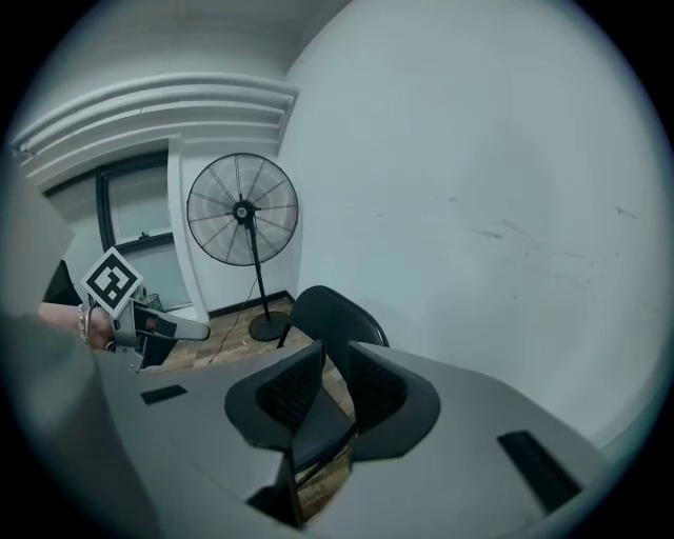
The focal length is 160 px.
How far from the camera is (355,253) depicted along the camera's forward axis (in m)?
0.78

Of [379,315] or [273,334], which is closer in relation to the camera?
[379,315]

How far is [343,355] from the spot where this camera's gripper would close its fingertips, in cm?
33.2

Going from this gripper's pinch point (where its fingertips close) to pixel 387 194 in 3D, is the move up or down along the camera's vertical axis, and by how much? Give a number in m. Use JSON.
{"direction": "up", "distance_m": 0.330}

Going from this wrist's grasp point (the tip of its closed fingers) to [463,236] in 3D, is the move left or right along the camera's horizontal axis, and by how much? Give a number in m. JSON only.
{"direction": "right", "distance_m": 0.374}

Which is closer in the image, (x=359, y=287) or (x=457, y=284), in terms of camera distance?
(x=457, y=284)

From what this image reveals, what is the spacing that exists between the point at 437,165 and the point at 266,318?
1575mm

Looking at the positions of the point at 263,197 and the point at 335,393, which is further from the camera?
the point at 263,197

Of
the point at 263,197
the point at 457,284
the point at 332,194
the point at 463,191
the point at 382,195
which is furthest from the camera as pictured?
the point at 263,197

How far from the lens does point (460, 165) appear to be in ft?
1.12

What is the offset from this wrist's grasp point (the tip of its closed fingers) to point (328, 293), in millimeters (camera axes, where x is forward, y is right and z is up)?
(384, -21, -30)

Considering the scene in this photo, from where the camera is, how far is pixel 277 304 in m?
1.74

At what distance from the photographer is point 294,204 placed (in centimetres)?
105.8

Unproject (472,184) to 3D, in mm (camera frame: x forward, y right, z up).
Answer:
(334, 374, 226)

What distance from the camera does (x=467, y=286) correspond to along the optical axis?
0.40m

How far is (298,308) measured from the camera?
1.859ft

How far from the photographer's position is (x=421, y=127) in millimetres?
389

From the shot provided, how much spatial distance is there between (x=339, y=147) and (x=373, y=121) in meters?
0.23

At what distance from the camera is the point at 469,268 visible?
1.280 ft

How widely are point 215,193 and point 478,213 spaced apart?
134.9 centimetres

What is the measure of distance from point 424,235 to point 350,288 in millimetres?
491

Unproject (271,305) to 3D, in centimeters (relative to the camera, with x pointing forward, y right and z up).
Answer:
(171.2, -74.9, -44.9)

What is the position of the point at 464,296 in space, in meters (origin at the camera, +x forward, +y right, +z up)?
(0.410, 0.393, -0.092)

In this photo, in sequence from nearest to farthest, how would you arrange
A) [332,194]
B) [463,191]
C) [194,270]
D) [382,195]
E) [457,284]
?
[463,191] < [457,284] < [382,195] < [332,194] < [194,270]

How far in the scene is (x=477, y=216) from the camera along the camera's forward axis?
345 millimetres

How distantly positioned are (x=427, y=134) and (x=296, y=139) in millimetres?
1050

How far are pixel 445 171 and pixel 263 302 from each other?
4.842ft
